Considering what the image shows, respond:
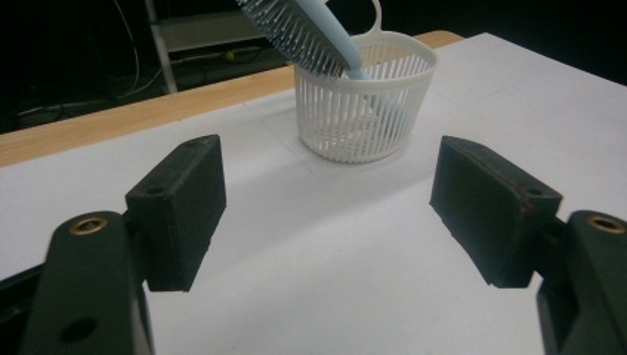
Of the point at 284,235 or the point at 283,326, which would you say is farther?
the point at 284,235

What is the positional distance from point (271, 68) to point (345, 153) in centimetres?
180.8

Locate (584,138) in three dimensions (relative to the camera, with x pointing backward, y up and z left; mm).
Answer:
(-387, 48, -330)

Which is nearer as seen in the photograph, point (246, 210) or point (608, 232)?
point (608, 232)

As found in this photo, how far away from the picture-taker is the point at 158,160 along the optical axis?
31.7cm

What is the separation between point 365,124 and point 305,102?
0.198ft

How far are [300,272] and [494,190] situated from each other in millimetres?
177

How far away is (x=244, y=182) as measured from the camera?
0.301 meters

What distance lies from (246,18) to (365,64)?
1.498 meters

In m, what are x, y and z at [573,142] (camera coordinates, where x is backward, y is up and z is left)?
(-0.379, 0.042, -0.309)

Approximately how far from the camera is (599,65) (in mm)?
669

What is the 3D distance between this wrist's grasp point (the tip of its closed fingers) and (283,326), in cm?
14.3

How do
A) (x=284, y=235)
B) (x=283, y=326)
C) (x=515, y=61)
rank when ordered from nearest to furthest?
(x=283, y=326), (x=284, y=235), (x=515, y=61)

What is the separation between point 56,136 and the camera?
366 mm

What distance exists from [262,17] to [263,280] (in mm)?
184

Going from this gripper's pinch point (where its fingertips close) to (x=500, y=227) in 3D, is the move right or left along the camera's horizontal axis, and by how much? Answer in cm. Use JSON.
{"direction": "right", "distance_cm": 4.2}

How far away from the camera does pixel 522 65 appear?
0.533 meters

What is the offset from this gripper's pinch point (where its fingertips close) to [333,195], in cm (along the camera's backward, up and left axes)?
(-18.8, -2.1, -1.3)

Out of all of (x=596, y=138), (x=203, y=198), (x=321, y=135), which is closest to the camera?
(x=203, y=198)

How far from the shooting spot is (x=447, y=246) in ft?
0.855

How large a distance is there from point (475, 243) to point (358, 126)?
0.211 metres

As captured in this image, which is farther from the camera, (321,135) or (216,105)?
(216,105)

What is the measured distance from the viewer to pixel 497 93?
1.504ft

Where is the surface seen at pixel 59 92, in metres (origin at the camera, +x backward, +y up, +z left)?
(-1.438, 0.387, 1.148)

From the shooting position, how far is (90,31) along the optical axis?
1.268 metres

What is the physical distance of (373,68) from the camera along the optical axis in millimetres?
367

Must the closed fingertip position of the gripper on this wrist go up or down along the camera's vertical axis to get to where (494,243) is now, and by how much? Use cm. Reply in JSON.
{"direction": "down", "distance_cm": 2.1}
